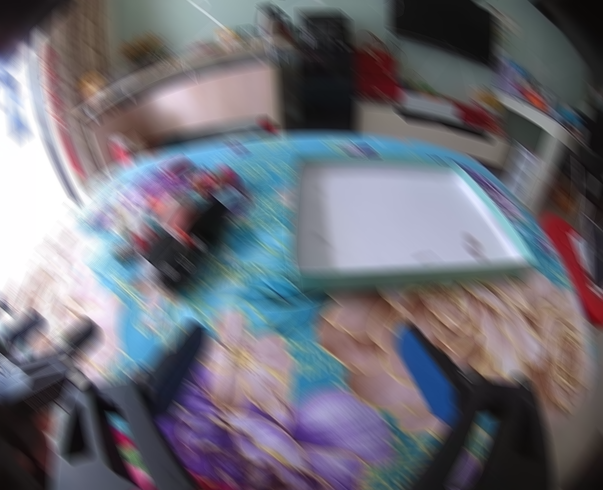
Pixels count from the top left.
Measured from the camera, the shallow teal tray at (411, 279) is 19.2 centimetres away.
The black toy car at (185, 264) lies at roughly 20.9 centimetres from the camera.
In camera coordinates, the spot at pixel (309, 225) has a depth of 26.9 centimetres.
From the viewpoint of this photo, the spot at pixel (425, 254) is 22.9 centimetres away.
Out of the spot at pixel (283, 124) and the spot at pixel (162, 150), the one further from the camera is the spot at pixel (162, 150).
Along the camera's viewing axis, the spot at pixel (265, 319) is 19.2 centimetres out.
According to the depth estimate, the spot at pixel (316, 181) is 33.7 centimetres from the camera.
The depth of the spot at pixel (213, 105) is 122.5 centimetres.
